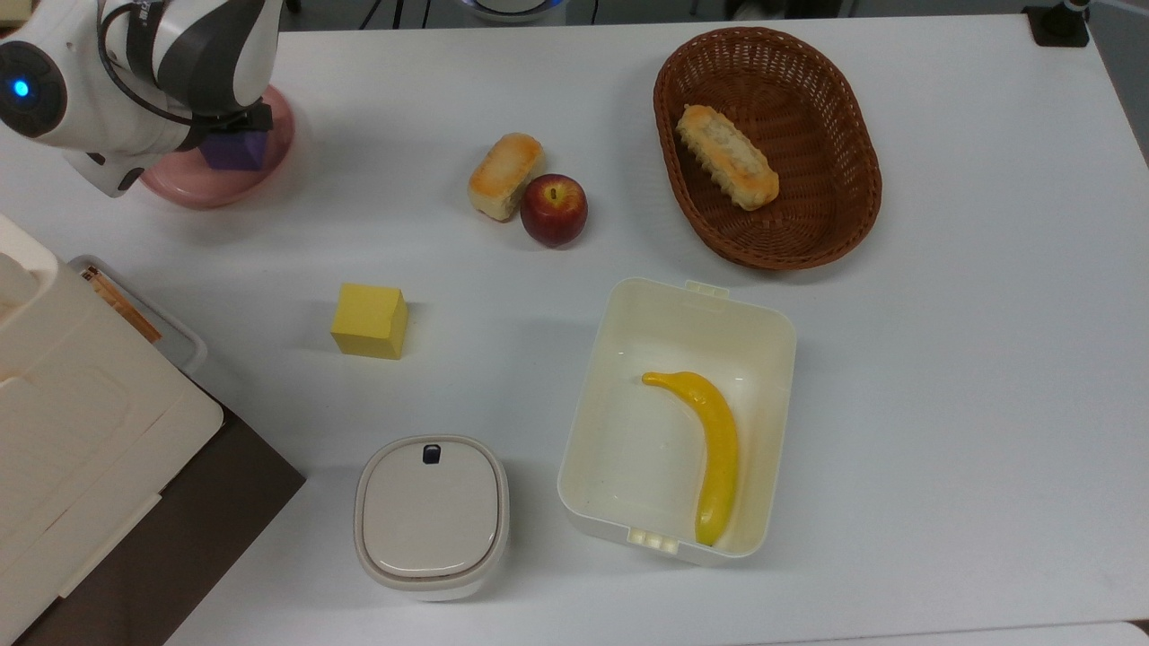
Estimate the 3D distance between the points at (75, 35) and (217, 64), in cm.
10.4
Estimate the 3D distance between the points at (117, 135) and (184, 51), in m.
0.11
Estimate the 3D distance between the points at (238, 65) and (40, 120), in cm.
15.1
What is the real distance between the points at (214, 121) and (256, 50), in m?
0.22
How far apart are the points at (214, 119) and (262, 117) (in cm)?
5.4
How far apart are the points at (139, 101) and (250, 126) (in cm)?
17.1
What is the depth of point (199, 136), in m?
0.82
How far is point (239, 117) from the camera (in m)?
0.85
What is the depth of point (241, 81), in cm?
64.9
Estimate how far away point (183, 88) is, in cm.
64.3
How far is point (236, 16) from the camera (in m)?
0.63
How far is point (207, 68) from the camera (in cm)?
63.1
